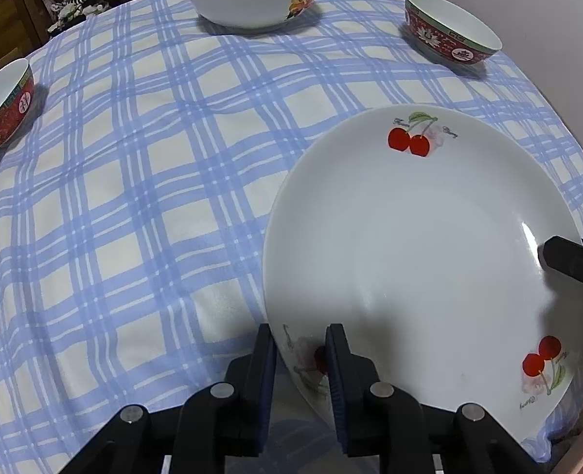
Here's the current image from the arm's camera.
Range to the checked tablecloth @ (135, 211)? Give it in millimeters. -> 156 millimeters
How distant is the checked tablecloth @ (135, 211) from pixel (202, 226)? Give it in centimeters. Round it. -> 4 centimeters
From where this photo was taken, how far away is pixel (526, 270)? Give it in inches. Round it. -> 5 inches
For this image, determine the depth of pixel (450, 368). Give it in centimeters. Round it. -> 12 centimeters
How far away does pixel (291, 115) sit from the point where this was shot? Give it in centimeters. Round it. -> 18 centimeters
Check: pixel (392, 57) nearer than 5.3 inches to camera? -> no
